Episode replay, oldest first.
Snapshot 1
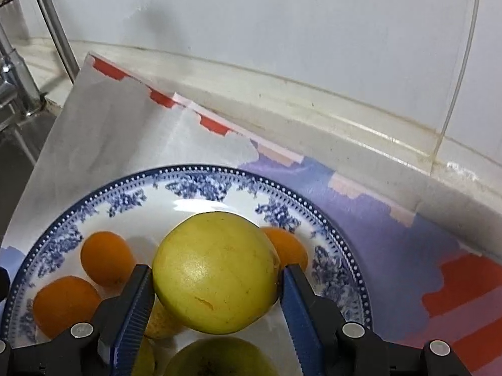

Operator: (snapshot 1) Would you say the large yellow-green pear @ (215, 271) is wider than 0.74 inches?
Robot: Yes
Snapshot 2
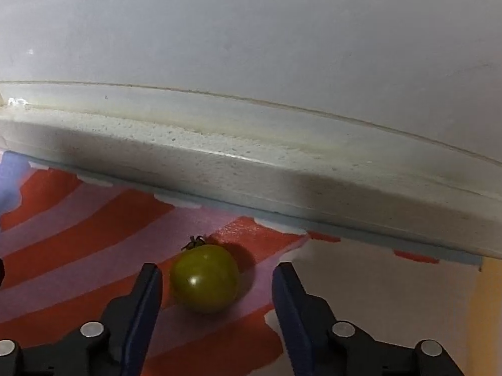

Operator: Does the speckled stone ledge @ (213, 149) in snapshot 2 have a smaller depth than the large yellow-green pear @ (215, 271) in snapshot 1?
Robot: No
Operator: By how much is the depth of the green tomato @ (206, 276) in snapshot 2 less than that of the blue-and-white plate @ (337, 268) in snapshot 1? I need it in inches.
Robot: 1.5
